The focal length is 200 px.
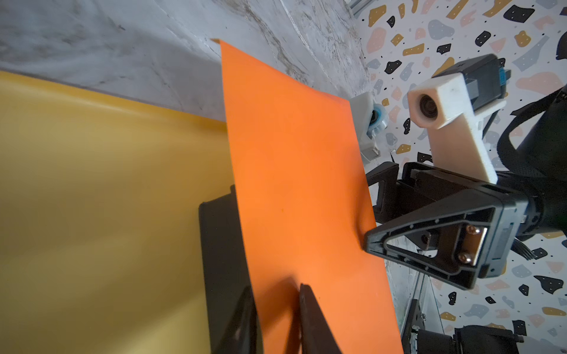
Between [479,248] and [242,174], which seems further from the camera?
[479,248]

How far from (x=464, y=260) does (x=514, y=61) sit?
0.597m

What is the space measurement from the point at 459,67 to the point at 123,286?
0.246 metres

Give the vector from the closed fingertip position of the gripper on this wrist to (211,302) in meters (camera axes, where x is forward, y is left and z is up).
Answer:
(0.032, 0.044, -0.021)

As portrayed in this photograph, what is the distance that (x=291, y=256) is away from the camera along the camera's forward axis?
0.290ft

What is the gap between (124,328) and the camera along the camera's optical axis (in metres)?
0.102

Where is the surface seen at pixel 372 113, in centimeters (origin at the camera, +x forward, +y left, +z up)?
(34.5, -16.0, 11.5)

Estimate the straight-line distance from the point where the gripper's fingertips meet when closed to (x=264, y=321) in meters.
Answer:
0.023

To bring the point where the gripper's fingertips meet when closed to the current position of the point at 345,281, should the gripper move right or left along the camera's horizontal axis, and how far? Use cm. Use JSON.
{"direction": "right", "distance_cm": 3.8}

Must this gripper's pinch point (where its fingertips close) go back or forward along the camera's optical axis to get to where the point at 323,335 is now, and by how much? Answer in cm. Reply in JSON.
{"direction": "back", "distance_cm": 3.2}

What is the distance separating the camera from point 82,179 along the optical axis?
102mm

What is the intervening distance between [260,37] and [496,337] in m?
0.526

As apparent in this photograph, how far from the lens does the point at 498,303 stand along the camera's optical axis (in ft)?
1.728

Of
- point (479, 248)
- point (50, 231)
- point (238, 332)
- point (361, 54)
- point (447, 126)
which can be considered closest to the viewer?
point (238, 332)

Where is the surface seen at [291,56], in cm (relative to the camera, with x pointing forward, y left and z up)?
(27.3, -1.6, 16.5)

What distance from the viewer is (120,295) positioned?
4.07 inches

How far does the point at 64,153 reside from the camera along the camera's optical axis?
99 mm

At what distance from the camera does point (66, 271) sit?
92 mm

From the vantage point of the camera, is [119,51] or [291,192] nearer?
[291,192]

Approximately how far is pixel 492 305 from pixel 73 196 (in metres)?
0.860

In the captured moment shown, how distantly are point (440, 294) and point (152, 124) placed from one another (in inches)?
32.28

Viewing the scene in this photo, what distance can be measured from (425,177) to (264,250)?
16.6cm

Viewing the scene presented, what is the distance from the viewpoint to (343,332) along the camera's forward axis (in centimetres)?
10.6

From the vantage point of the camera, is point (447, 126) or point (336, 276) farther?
point (447, 126)

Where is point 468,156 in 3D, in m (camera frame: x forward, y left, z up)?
(0.148, -0.141, 0.019)

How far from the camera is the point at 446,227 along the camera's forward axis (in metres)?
0.138

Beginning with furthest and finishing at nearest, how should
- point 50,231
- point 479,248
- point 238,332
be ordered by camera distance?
point 479,248 > point 50,231 > point 238,332
